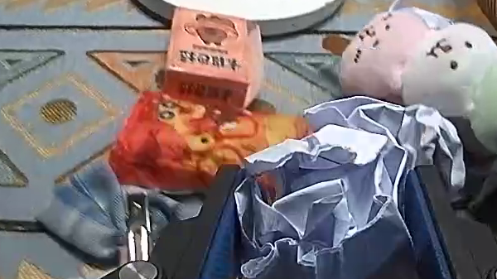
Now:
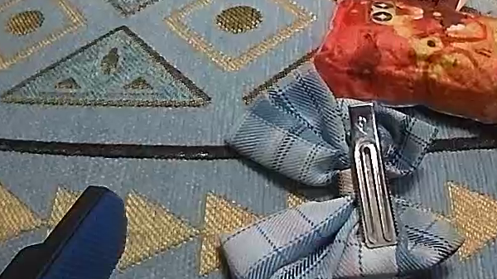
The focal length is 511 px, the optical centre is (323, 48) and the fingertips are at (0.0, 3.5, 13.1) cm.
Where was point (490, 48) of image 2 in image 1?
[258, 144]
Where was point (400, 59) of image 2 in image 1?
[177, 153]
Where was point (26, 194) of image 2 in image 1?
out of view
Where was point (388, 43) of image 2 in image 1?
[168, 139]
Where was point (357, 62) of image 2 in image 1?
[141, 155]
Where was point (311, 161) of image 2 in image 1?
[96, 239]
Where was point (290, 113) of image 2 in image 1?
[86, 197]
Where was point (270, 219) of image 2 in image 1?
out of view
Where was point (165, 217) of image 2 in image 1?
out of view
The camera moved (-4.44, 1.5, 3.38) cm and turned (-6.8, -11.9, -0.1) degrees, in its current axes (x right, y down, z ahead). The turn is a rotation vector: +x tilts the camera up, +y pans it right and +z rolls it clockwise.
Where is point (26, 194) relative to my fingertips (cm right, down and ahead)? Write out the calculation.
In image 1: out of view, so can't triangulate
Estimated depth ≈ 15.1 cm
Right of the camera ≈ -10.4 cm
Down from the camera ≈ 5.1 cm
From the fingertips = (right, down, depth) - fingertips = (-10.4, 5.1, 15.1) - (0.0, 3.5, 13.1) = (-10.4, 1.6, 2.0) cm
Would the fingertips close on that exact spot? no
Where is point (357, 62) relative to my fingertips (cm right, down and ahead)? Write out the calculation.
In image 1: (141, 155)
Lens distortion: too large to triangulate
Estimated depth ≈ 18.1 cm
Right of the camera = (x - centre x) * depth / focal length = (357 - 323) * 18.1 / 511 = 1.2 cm
Down from the camera = (y - centre y) * depth / focal length = (62 - 48) * 18.1 / 511 = 0.5 cm
From the fingertips = (right, down, depth) - fingertips = (1.2, 0.5, 18.1) - (0.0, 3.5, 13.1) = (1.2, -3.0, 5.0) cm
Would the fingertips close on that exact spot? no
